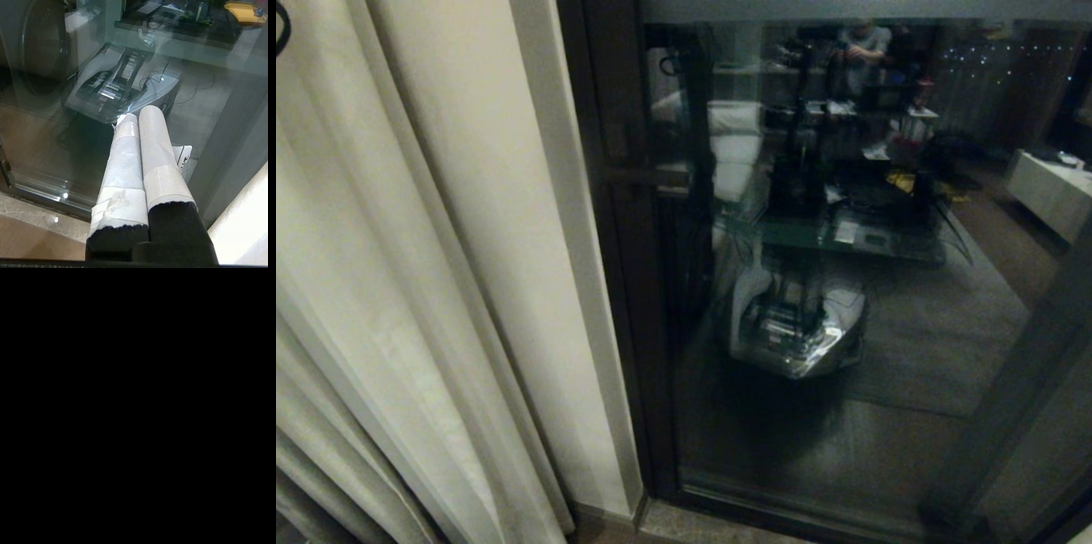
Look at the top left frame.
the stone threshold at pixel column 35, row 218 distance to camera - 93 centimeters
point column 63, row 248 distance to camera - 86 centimeters
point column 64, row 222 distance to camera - 93 centimeters
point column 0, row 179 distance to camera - 95 centimeters
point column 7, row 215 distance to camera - 94 centimeters
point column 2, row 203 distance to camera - 98 centimeters
